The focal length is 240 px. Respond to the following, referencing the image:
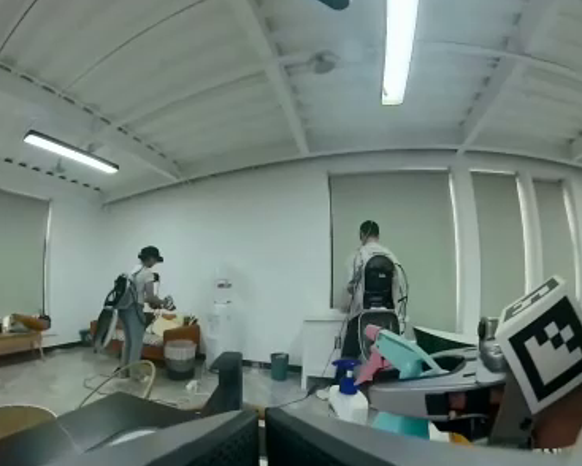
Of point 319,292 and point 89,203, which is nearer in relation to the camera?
point 319,292

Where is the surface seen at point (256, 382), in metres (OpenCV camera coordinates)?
(-0.353, 1.647, 2.276)

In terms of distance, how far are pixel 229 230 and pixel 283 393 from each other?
2.14 metres

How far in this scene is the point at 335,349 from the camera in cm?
220.4

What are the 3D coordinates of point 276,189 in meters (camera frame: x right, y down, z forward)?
(-0.179, -0.571, 3.157)

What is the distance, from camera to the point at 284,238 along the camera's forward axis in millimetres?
3012

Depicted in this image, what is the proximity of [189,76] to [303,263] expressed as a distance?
227.2 cm

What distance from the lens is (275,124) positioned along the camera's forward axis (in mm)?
2647

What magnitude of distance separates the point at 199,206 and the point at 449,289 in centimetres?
344.1

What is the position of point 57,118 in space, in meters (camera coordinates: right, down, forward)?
(-2.066, -1.214, 1.577)

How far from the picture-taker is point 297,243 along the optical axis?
297.2 centimetres

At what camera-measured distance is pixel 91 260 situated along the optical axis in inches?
131.32

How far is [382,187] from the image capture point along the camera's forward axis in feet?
9.77

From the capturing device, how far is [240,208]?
3201 millimetres

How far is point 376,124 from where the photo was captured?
266.1 centimetres

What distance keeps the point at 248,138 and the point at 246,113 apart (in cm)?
46.2

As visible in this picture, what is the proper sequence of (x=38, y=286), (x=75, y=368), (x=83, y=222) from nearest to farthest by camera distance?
(x=75, y=368) → (x=38, y=286) → (x=83, y=222)

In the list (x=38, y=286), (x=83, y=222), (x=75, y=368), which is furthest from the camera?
(x=83, y=222)

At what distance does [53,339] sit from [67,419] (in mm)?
3885

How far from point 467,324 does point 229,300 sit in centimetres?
286.9

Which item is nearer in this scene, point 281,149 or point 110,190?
point 281,149

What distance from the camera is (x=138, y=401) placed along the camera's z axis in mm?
481
